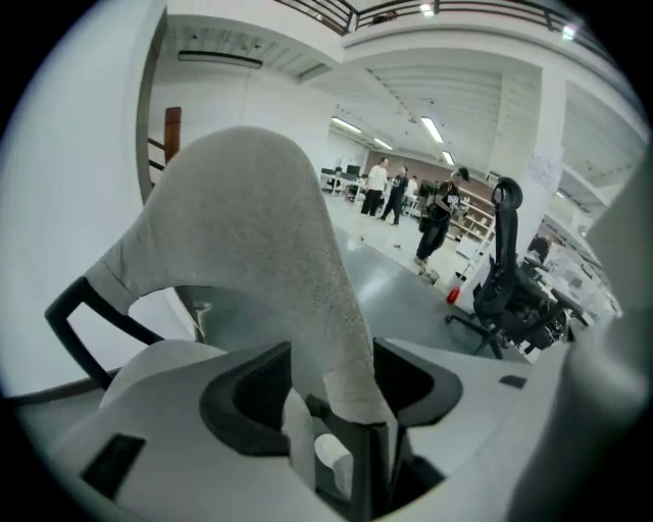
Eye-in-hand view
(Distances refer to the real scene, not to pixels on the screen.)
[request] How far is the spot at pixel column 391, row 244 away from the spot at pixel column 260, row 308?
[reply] 2.62 m.
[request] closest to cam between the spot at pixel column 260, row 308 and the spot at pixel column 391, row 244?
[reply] The spot at pixel column 260, row 308.
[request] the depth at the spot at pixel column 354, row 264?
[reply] 1.41 m.
